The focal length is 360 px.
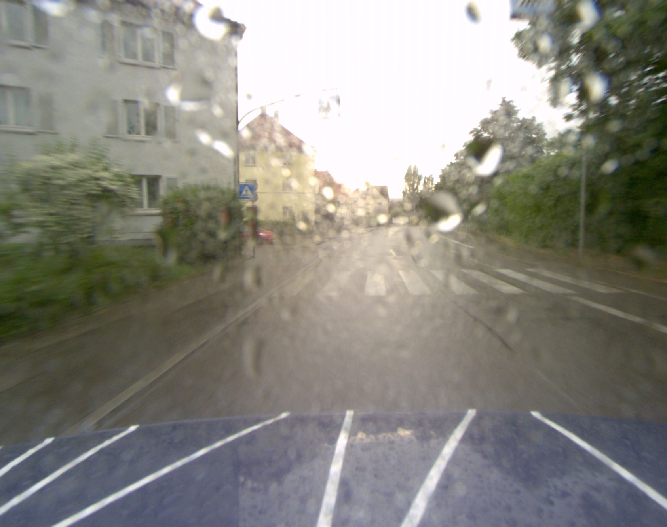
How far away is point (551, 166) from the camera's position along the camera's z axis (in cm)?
1465

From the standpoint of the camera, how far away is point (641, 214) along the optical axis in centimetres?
983

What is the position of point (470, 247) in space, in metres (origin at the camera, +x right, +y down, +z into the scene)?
(8.14, -1.03, 21.02)

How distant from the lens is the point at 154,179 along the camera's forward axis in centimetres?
1388

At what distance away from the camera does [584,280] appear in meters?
9.35

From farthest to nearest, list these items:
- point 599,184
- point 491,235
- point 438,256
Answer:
point 491,235 → point 438,256 → point 599,184

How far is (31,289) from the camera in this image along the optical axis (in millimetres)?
5776

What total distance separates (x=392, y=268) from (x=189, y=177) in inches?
341

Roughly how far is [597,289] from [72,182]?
1092 centimetres

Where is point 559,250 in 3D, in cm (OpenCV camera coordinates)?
(907, -55, 1403)

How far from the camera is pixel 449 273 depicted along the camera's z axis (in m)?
11.3

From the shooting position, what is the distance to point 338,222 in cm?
5094

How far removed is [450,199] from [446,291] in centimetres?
4895

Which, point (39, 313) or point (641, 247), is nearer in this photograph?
point (39, 313)

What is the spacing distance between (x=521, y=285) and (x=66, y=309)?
9360 millimetres

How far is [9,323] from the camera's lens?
15.5ft

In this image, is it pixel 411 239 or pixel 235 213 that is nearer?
pixel 235 213

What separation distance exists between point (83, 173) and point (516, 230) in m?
18.7

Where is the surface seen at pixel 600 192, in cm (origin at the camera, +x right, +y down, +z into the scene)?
(892, -237, 1141)

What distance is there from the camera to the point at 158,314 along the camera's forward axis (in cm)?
680

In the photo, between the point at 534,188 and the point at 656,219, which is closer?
the point at 656,219

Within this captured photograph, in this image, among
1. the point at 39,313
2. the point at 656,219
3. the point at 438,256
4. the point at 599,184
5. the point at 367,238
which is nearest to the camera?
the point at 39,313

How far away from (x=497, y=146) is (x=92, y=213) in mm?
31735
